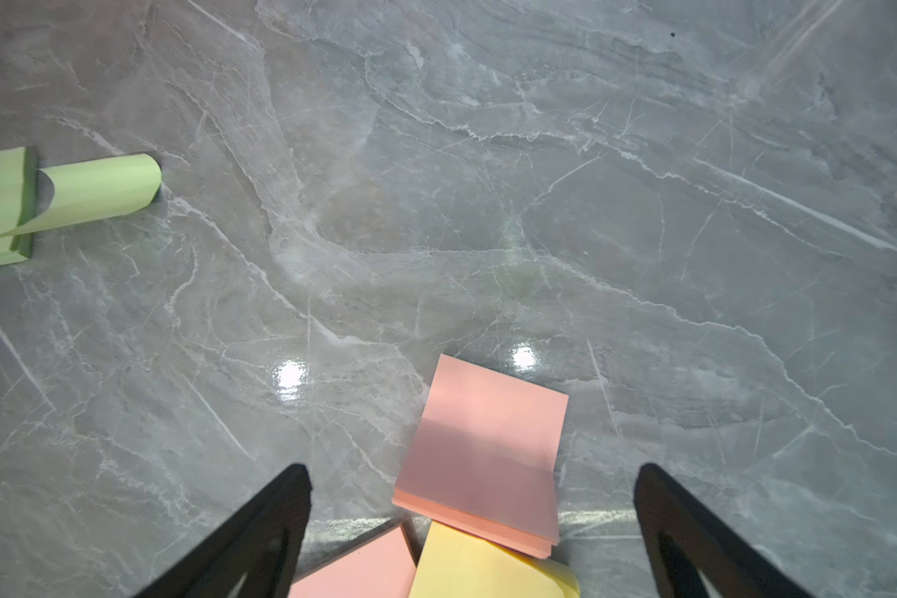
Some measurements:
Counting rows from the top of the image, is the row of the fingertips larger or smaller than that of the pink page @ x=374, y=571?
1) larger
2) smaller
2
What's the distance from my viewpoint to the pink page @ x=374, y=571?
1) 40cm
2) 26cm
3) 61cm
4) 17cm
4
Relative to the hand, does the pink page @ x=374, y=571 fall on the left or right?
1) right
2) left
2
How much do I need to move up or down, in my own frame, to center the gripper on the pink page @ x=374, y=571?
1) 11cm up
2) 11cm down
2
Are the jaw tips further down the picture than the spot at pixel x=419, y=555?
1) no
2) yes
1
